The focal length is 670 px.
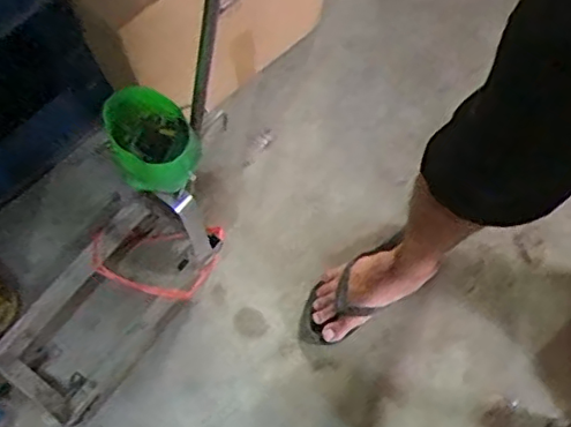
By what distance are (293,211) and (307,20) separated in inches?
13.70

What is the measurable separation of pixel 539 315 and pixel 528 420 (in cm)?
17.9

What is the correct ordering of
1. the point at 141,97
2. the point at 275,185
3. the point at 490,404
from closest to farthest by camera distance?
the point at 141,97
the point at 490,404
the point at 275,185

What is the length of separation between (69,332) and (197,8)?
1.872 feet

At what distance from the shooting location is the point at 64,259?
3.961ft

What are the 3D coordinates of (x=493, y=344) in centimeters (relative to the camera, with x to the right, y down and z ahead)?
(35.5, 22.4, 113.3)

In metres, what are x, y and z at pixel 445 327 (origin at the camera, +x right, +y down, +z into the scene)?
(0.276, 0.196, 1.143)

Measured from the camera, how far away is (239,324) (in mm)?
1156

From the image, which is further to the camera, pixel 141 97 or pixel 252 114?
pixel 252 114

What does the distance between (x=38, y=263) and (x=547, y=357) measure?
89.0 cm

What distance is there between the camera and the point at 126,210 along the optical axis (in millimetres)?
1136

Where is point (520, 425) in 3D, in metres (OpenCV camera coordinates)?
(0.385, 0.346, 1.081)

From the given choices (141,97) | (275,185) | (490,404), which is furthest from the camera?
(275,185)

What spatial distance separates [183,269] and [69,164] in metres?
0.34

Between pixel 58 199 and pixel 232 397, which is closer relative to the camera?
pixel 232 397

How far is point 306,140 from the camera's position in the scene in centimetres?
126.1

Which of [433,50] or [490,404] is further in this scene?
[433,50]

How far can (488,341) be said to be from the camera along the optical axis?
1136mm

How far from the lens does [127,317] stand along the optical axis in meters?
1.18

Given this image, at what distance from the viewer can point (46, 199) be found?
4.178 ft

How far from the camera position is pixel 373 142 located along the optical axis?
1.26 metres

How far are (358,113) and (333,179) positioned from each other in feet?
0.48

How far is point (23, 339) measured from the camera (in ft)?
3.48
